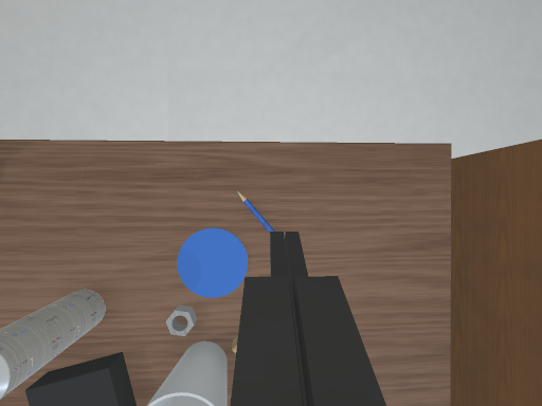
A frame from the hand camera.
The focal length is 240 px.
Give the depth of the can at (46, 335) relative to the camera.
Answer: About 9.4 inches.
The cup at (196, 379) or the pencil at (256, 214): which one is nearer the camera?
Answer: Closer: the cup
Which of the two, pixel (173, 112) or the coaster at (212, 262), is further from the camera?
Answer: Pixel (173, 112), it's more distant.
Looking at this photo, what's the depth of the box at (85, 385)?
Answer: Looks like 11.7 inches.
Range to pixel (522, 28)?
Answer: Close to 48.4 inches.
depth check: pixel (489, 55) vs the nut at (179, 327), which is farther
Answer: pixel (489, 55)
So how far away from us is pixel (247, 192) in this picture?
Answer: Pixel (247, 192) sits about 13.3 inches away.
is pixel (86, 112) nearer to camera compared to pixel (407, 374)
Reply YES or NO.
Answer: NO
